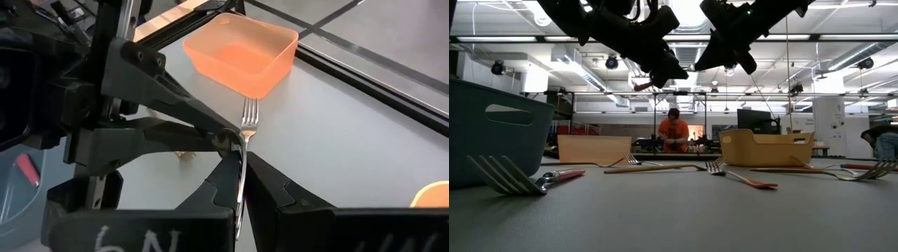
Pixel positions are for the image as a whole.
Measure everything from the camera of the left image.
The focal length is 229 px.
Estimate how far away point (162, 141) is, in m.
0.13
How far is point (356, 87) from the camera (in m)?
0.37
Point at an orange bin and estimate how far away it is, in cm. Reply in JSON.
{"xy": [242, 51], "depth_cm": 48.3}
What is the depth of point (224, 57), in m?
0.49
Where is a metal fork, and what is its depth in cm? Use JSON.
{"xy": [247, 118], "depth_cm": 37.2}
